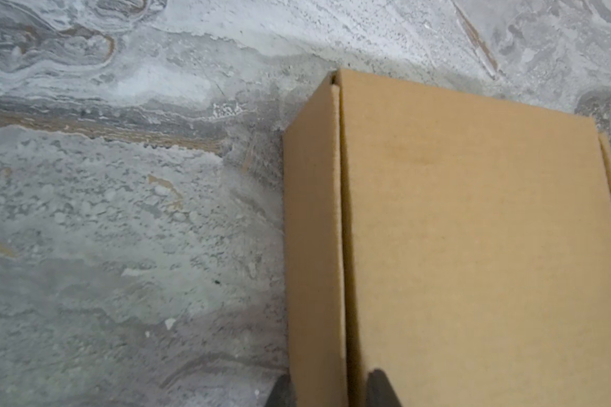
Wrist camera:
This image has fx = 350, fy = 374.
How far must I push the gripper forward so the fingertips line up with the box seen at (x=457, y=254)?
32 mm

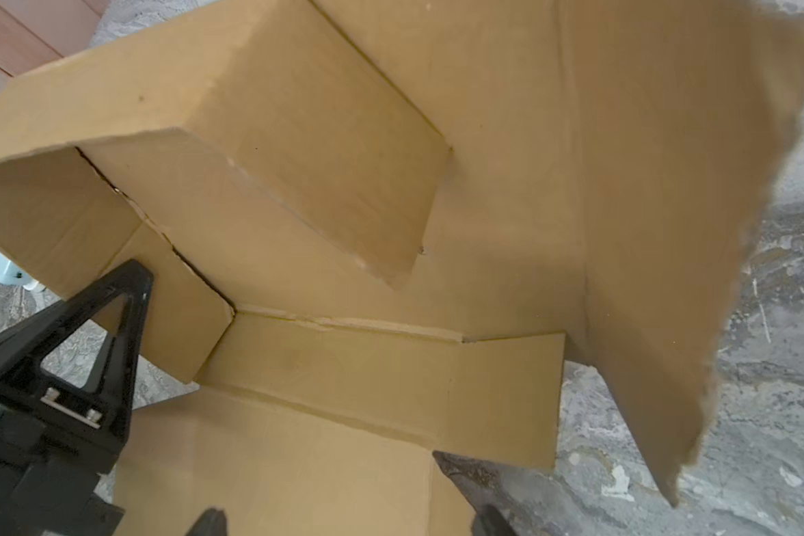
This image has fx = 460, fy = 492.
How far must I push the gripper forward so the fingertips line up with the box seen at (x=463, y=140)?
54 mm

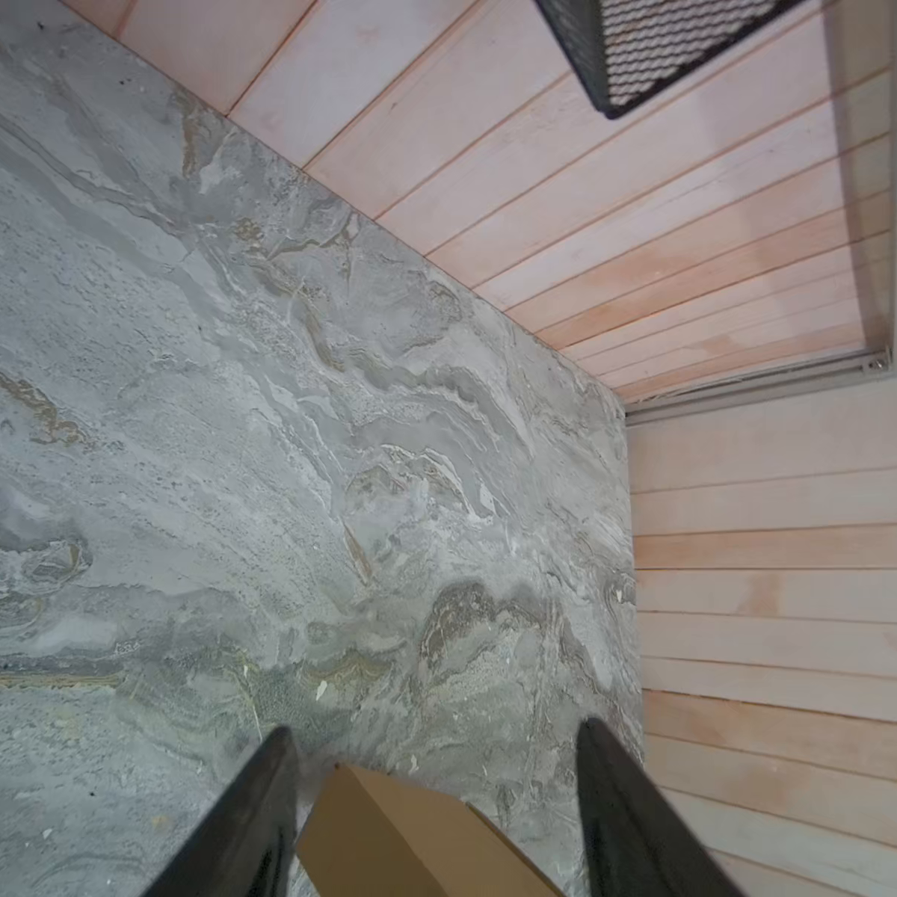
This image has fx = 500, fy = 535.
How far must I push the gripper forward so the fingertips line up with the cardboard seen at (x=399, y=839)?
89 mm

